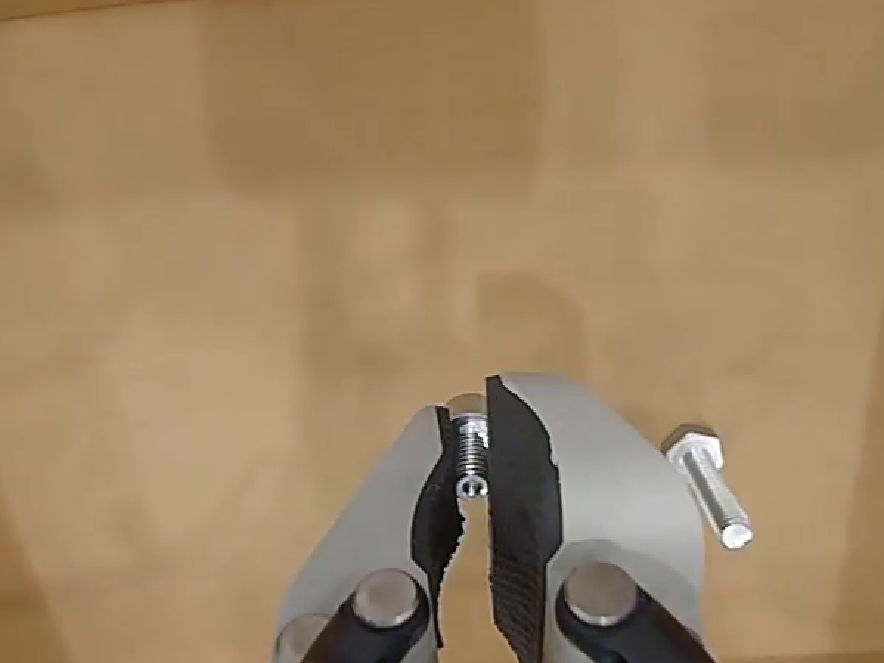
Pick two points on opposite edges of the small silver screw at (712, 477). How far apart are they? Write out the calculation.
Real size ≈ 3.2 cm
Edges: (681, 427), (752, 540)
Apparent size = √((752 - 681)² + (540 - 427)²) = 133 px
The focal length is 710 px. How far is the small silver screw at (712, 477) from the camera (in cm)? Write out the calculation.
Distance from the camera = focal length · real size / apparent size = 710 · 3.2 / 133 = 17.1 cm
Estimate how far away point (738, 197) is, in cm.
15.5
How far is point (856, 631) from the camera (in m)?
0.205
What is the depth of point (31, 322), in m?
0.165
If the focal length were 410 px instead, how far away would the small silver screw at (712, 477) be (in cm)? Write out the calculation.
Distance from the camera = focal length · real size / apparent size = 410 · 3.2 / 133 = 9.9 cm
